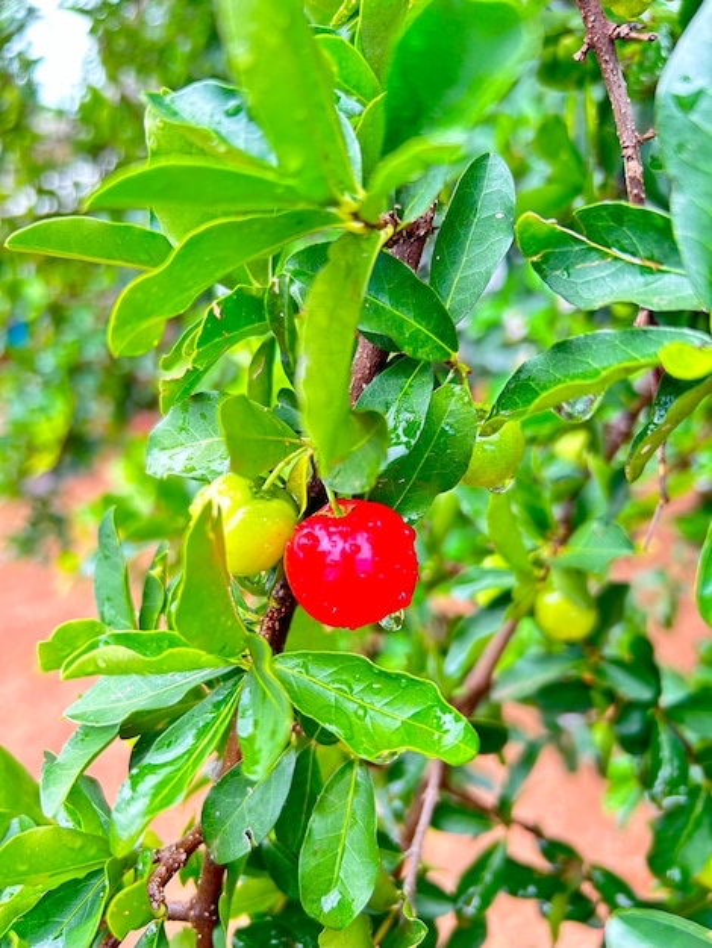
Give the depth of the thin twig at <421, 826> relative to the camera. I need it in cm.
Around 29.1 centimeters.
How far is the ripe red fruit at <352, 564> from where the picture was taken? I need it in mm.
It's 204 millimeters away.
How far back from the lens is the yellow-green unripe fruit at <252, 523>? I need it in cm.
About 21.2 centimeters from the camera.
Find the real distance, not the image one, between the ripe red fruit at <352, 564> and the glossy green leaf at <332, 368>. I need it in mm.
Just about 39 millimeters.
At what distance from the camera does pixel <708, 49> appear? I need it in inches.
That's 7.2 inches.
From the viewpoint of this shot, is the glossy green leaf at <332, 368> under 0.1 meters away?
No
